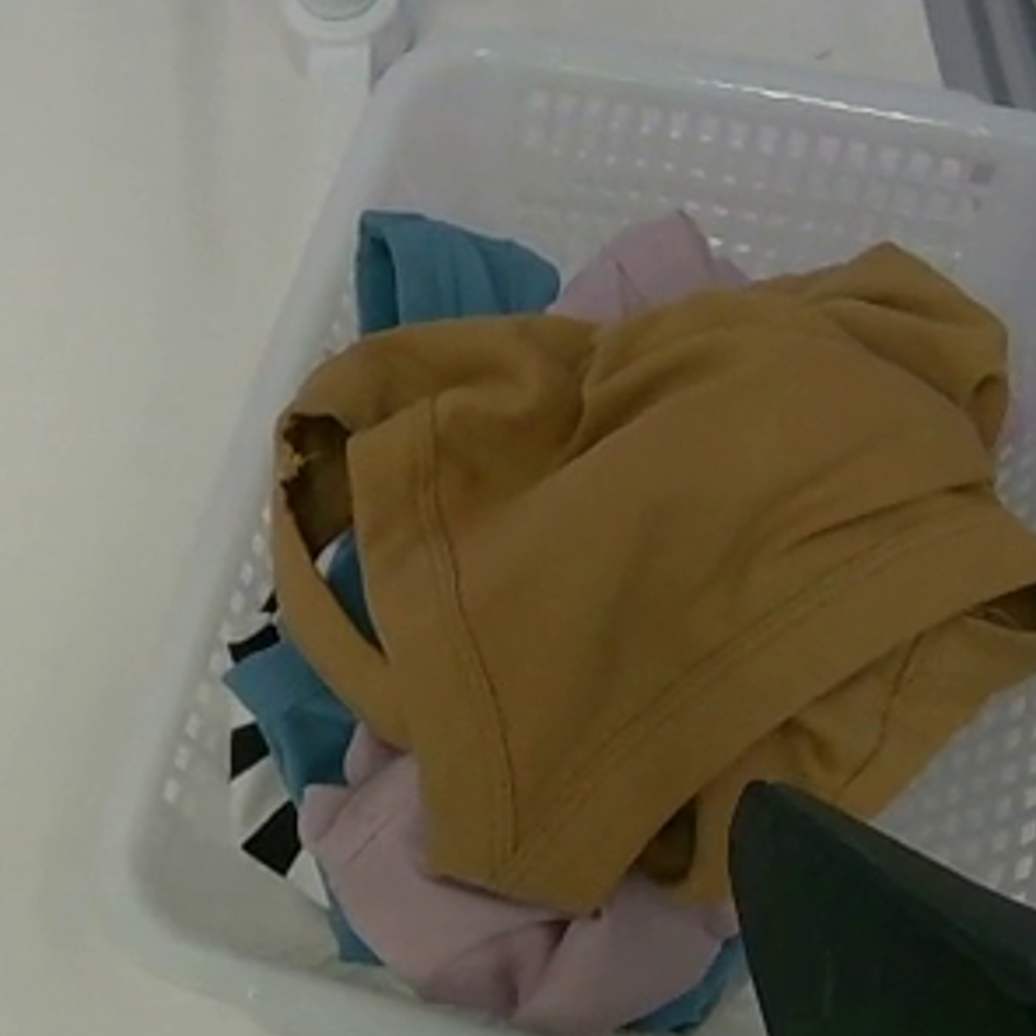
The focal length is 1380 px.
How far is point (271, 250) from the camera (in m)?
0.592
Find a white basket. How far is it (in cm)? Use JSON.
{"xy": [544, 141], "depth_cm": 50.0}
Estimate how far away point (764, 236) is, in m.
0.509
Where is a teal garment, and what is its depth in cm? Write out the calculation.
Pixel: (421, 271)
Opposite edges: (354, 274), (543, 260)
Apparent size = √((543 - 354)² + (274 - 260)²) = 190 px
Real size ≈ 6.2 cm
Depth = focal length · real size / apparent size = 1380 · 6.2 / 190 = 45.0 cm
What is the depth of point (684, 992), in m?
0.396
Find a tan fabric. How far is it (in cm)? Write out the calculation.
Pixel: (694, 551)
Opposite edges: (352, 703), (1002, 418)
Apparent size = √((1002 - 352)² + (703 - 418)²) = 710 px
Real size ≈ 18.9 cm
Depth = focal length · real size / apparent size = 1380 · 18.9 / 710 = 36.7 cm
